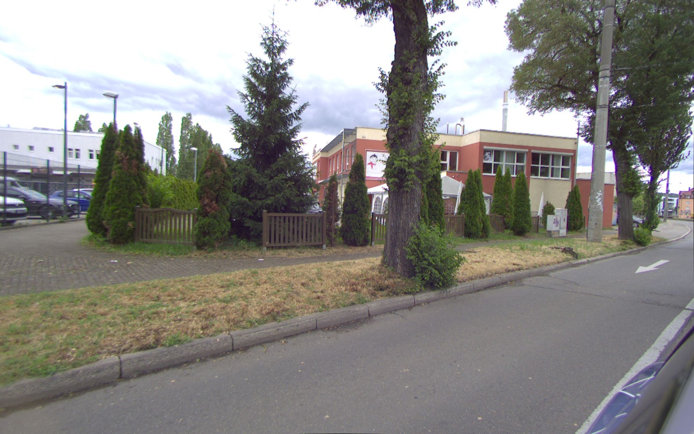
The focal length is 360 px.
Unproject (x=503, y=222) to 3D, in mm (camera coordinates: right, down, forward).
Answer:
(8240, 479, 18381)

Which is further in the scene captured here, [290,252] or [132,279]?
[290,252]

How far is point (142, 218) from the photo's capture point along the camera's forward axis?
10.3 m

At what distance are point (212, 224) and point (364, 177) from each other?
5.08m

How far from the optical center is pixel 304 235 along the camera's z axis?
10.6 meters

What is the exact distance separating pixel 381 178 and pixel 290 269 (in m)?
2.41

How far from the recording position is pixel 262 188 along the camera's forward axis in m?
11.1

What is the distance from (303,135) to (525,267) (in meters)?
7.77

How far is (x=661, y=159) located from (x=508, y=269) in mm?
21062

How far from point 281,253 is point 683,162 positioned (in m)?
26.1

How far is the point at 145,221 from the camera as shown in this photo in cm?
1030

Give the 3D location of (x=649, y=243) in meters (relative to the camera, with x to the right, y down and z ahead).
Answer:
(15.29, 1.45, 17.85)

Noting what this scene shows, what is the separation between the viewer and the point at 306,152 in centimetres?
1327

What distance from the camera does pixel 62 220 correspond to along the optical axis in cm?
1578

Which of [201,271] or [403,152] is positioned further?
[201,271]

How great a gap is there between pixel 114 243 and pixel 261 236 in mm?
4110

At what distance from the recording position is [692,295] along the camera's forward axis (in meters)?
6.86

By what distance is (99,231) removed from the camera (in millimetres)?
10432

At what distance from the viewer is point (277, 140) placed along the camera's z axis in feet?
39.7

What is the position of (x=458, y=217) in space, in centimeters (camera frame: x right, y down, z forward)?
(536, 20, 1653)

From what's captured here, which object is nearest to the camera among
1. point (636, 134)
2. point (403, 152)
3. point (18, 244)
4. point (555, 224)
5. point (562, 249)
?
point (403, 152)

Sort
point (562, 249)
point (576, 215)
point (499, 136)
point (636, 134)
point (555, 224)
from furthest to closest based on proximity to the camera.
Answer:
point (499, 136)
point (576, 215)
point (555, 224)
point (636, 134)
point (562, 249)

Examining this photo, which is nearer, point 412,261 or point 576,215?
point 412,261
